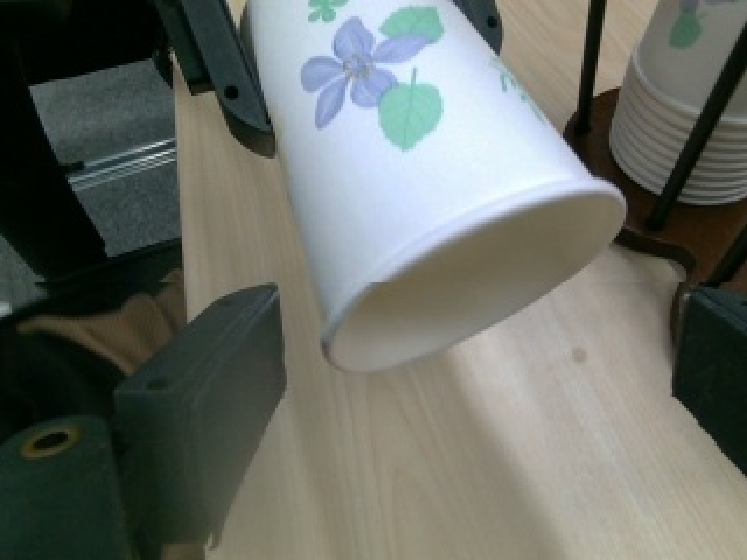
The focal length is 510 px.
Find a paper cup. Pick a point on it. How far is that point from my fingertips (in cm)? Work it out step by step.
Where the fingertips would meet: at (473, 309), depth ≈ 11.2 cm
Paper cup: at (456, 213), depth ≈ 7.6 cm
Ahead = object depth − fingertip depth = 7.6 − 11.2 = -3.6 cm
Right of the fingertips ≈ -0.5 cm
Down from the fingertips ≈ -1.6 cm
Straight-line distance = √(ahead² + right² + down²) = √((-3.6)² + (-0.5)² + (-1.6)²) = 4.0 cm
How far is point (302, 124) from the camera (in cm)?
9.7
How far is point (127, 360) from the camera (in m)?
0.29
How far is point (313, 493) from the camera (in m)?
0.17
